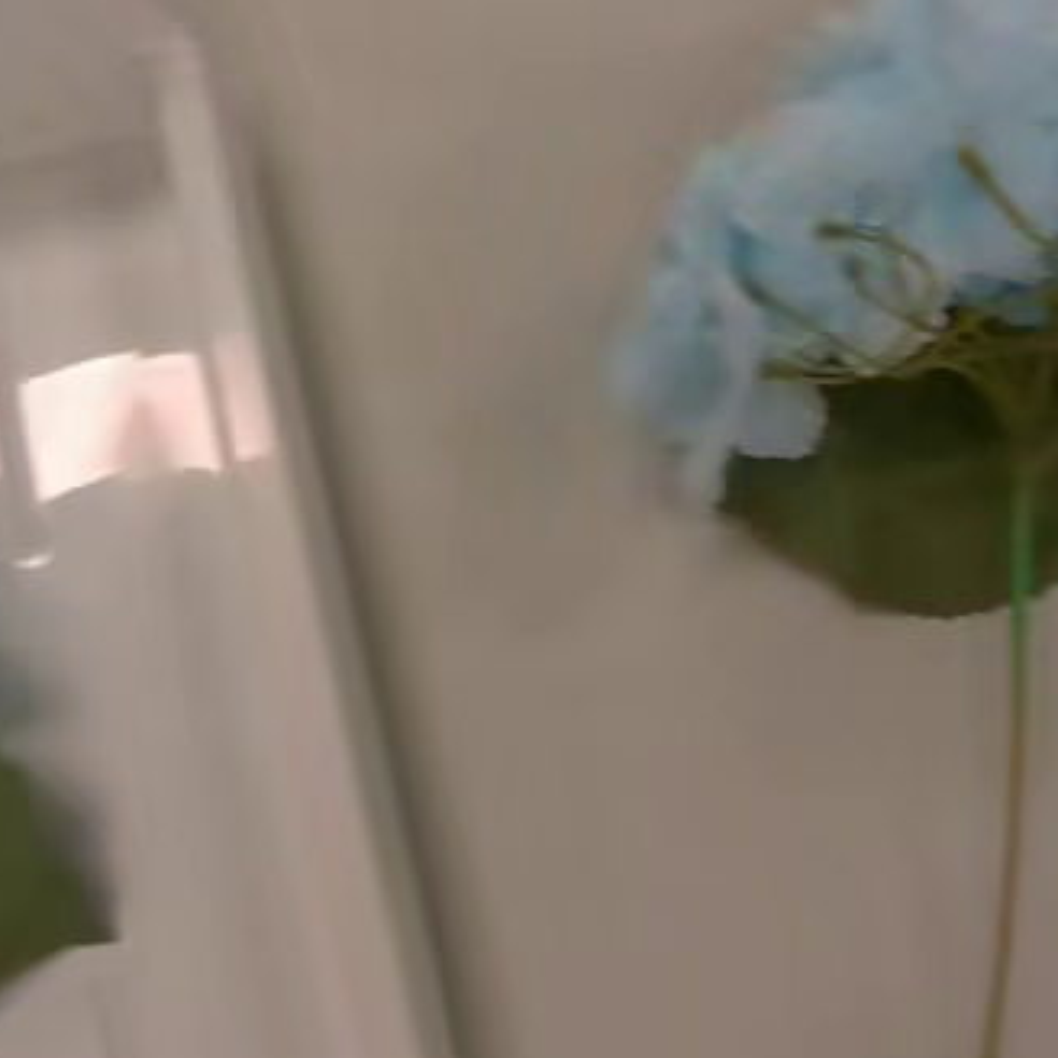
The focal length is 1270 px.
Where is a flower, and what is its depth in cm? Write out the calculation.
Location: (911, 156)
Edges: (862, 5), (997, 315)
Span in pixels = sqrt((997 - 862)**2 + (315 - 5)**2) = 338 px
Actual span ~ 7.6 cm
Depth = focal length * actual span / span in pixels = 1270 * 7.6 / 338 = 28.6 cm
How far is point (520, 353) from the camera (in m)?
0.34
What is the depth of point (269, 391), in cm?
30.1
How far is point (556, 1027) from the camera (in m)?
0.30
